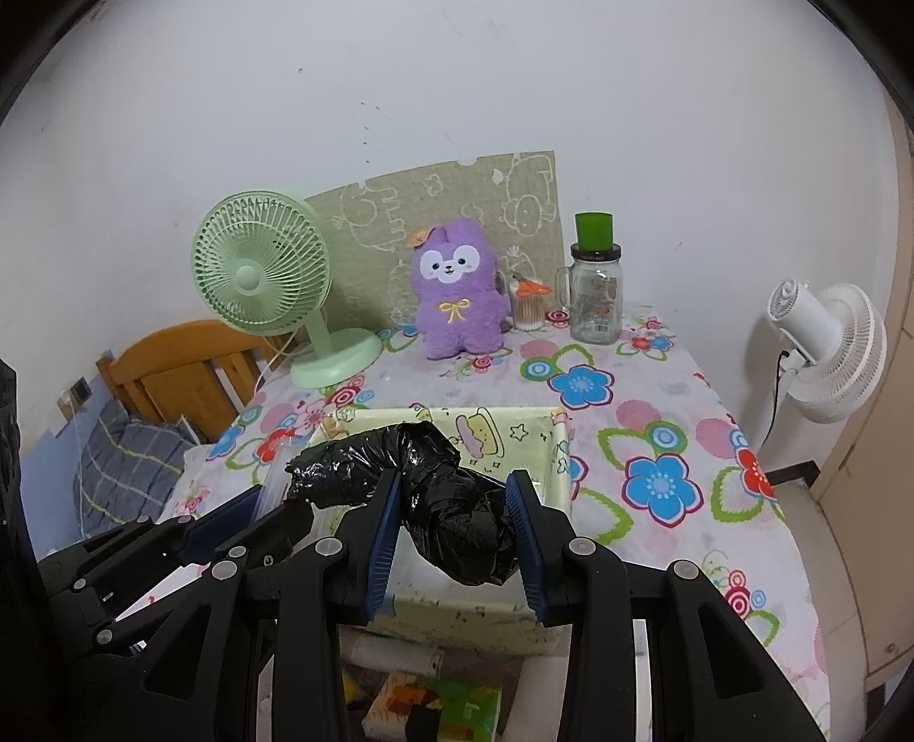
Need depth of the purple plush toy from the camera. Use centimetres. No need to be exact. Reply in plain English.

Measured from the camera, the purple plush toy is 49 centimeters away.

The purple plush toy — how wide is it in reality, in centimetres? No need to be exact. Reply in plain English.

The estimated width of the purple plush toy is 12 centimeters.

